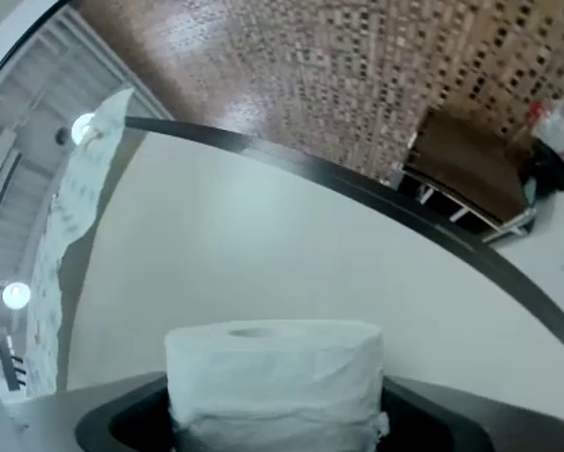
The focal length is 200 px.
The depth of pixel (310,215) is 19.3 cm.
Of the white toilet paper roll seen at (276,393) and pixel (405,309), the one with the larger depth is pixel (405,309).
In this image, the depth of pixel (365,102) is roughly 179.5 cm.
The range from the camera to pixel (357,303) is 15.8 cm.
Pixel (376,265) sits 16.3 cm from the camera.
